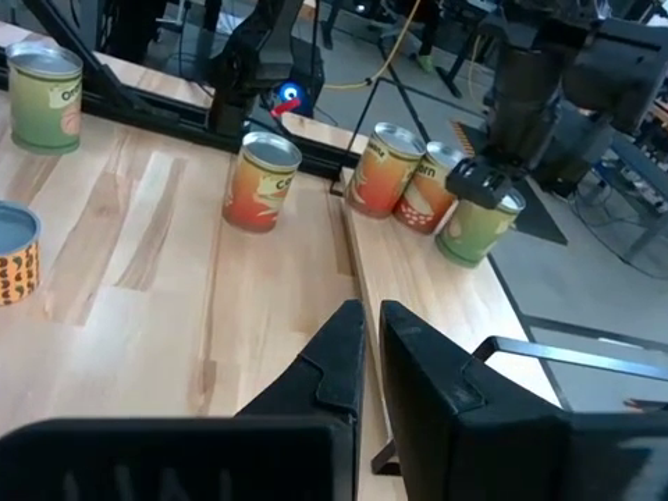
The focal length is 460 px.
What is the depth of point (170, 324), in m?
0.403
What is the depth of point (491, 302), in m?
0.540
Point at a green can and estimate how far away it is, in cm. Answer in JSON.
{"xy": [45, 67], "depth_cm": 45.2}
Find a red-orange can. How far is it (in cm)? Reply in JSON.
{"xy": [394, 150], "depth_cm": 51.8}
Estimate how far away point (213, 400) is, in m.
0.367
